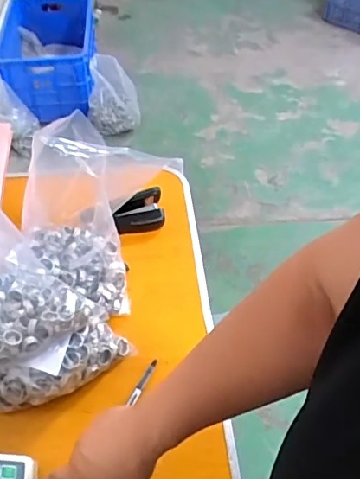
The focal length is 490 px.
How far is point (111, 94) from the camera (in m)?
1.719
